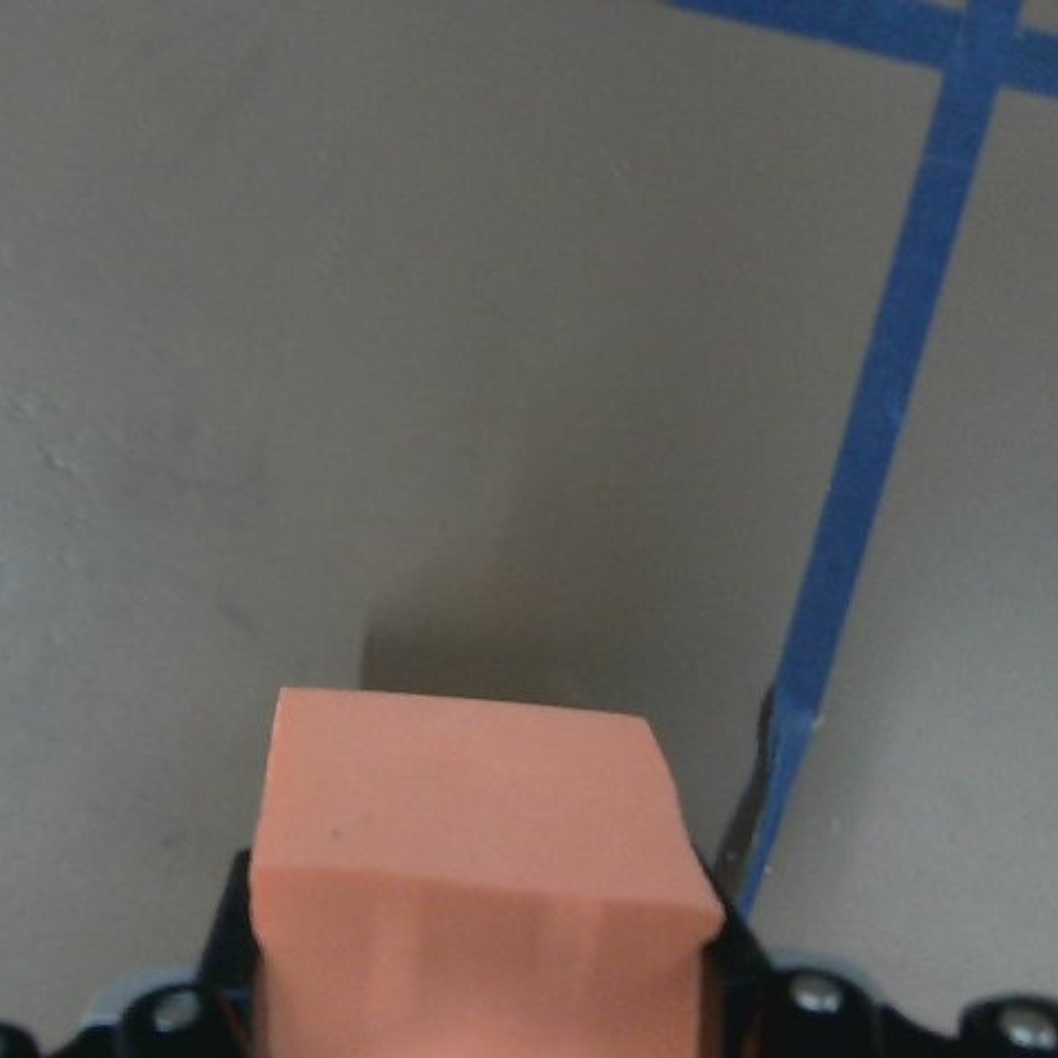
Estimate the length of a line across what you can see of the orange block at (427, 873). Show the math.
Real size ≈ 5.8 cm
Edges: (252, 873), (702, 873)
Apparent size = 702 - 252 = 450 px
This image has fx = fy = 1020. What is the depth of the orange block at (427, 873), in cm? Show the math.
Depth = focal length * real size / apparent size = 1020 * 5.8 / 450 = 13.1 cm
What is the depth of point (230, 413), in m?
0.185
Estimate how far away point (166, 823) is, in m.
0.202
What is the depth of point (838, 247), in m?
0.179
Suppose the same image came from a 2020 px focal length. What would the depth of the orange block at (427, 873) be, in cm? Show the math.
Depth = focal length * real size / apparent size = 2020 * 5.8 / 450 = 26.0 cm
